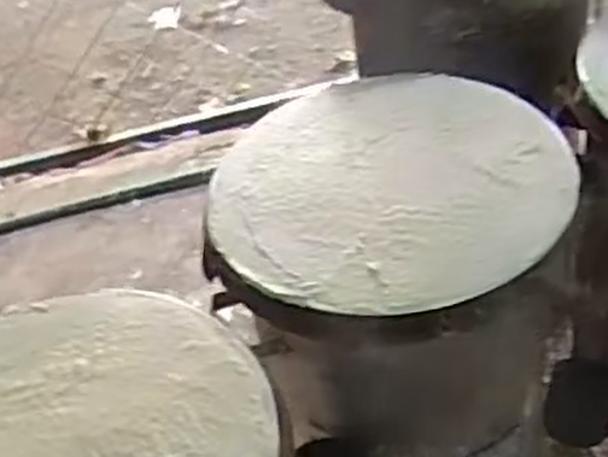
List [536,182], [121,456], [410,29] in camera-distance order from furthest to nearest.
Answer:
[410,29] → [536,182] → [121,456]

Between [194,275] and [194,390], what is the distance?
132.4cm

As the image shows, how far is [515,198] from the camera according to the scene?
924mm

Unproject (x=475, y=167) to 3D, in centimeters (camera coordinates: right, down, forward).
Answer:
(18.8, -6.7, 96.5)

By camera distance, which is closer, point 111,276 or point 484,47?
point 484,47

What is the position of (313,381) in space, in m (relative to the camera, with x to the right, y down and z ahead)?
(0.010, 0.175, 1.002)

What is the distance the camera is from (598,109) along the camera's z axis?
1.018m

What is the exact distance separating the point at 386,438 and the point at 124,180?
5.537ft

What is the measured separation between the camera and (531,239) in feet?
2.876

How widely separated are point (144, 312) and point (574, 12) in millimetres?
865

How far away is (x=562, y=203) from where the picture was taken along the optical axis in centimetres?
90.6

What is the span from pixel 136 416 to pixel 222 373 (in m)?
0.084

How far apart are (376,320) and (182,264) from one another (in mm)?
1355

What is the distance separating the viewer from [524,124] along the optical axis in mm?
1014

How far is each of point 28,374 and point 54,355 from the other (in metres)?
0.031

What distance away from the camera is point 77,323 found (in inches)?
34.17

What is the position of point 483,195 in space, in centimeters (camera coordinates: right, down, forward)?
(19.0, -3.4, 93.3)

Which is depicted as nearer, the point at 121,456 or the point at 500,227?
the point at 121,456

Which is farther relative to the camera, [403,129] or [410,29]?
[410,29]

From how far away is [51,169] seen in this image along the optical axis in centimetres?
265.2

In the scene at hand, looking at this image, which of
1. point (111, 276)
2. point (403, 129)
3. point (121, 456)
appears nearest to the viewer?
point (121, 456)

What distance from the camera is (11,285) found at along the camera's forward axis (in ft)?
7.070

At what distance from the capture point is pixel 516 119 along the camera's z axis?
102.3cm
